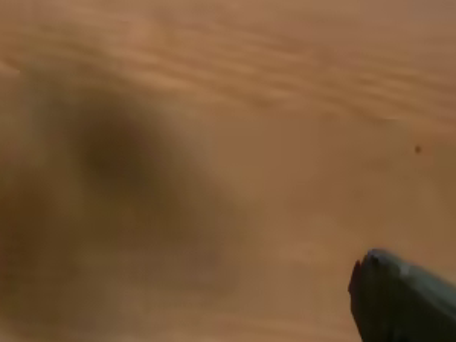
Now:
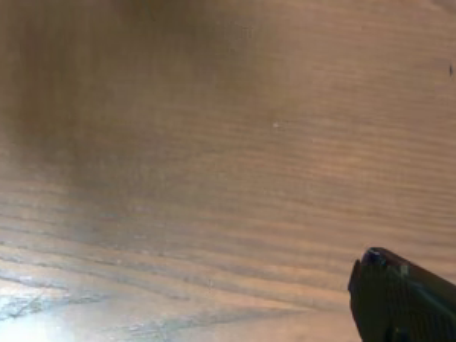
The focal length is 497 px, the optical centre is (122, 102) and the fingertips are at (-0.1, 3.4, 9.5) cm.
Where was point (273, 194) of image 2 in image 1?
[248, 279]
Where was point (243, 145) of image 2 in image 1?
[213, 233]
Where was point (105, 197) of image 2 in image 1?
[87, 283]
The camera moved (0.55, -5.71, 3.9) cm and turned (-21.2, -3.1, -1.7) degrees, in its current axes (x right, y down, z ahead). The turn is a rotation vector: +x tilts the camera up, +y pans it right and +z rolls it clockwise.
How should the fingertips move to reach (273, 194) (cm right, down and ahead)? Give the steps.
In image 1: (248, 279)
Lens distortion: small
With the camera's turn undone = (248, 279) rotated by (21.2, 3.1, 1.7) degrees = (266, 93)
Disparity in y = 93 − 194 = -101 px
Pixels from centre = 93 − 102 = -9 px
Depth = (focal length × move down − pixels from centre × move ahead) ÷ disparity = (497 × (-5.71) − (-9) × 3.9) ÷ (-101) = (-2837.87 − (-35.1)) ÷ (-101) = -2802.77 ÷ (-101) = 27.8 cm
Right of the camera = (x − centre x) × depth ÷ focal length = (273 − 122) × 27.8 ÷ 497 = 8.4 cm
Down from the camera = (y − centre y) × depth ÷ focal length = (194 − 102) × 27.8 ÷ 497 = 5.1 cm
Offset = (right, down, depth) − fingertips = (8.4, 5.1, 27.8) − (-0.1, 3.4, 9.5) = (8.5, 1.7, 18.3) cm
Between the fingers? no
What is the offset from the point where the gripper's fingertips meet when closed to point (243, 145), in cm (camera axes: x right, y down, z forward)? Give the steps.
In image 1: (213, 233)
Lens distortion: small
With the camera's turn undone = (213, 233) rotated by (21.2, 3.1, 1.7) degrees = (237, 49)
Disparity in y = 49 − 145 = -96 px
Pixels from centre = 49 − 102 = -53 px
Depth = (focal length × move down − pixels from centre × move ahead) ÷ disparity = (497 × (-5.71) − (-53) × 3.9) ÷ (-96) = (-2837.87 − (-206.7)) ÷ (-96) = -2631.17 ÷ (-96) = 27.4 cm
Right of the camera = (x − centre x) × depth ÷ focal length = (243 − 122) × 27.4 ÷ 497 = 6.7 cm
Down from the camera = (y − centre y) × depth ÷ focal length = (145 − 102) × 27.4 ÷ 497 = 2.4 cm
Offset = (right, down, depth) − fingertips = (6.7, 2.4, 27.4) − (-0.1, 3.4, 9.5) = (6.8, -1.0, 17.9) cm
Between the fingers? no
